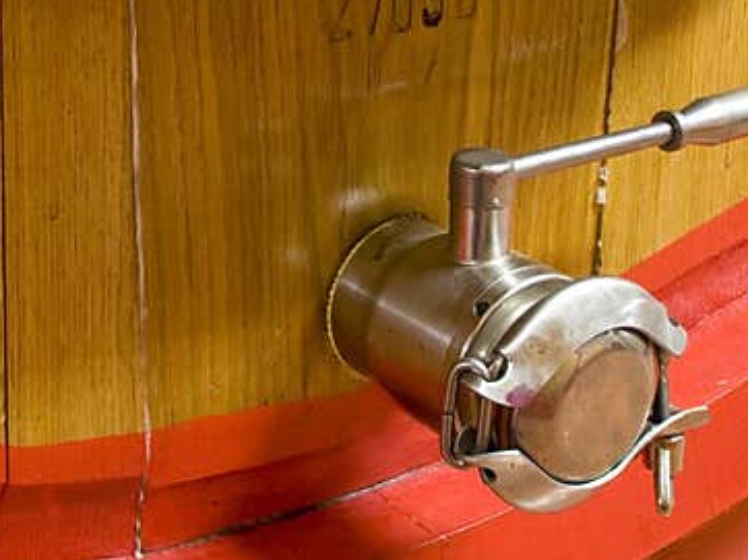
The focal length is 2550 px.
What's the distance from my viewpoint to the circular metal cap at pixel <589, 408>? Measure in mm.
1095 millimetres, roughly.
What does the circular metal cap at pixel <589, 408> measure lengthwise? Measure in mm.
Probably 71 millimetres.
